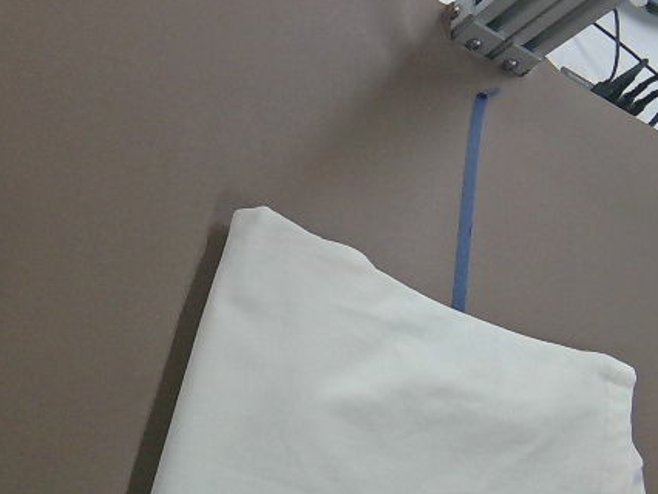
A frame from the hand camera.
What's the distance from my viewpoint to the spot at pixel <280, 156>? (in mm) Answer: 401
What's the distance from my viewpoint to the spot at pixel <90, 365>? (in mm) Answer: 312
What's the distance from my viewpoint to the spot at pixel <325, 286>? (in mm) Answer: 389
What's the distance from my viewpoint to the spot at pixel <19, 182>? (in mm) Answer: 321
